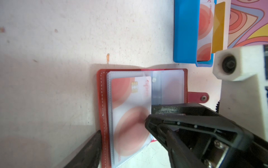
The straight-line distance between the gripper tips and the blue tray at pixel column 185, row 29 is 16.1 cm.
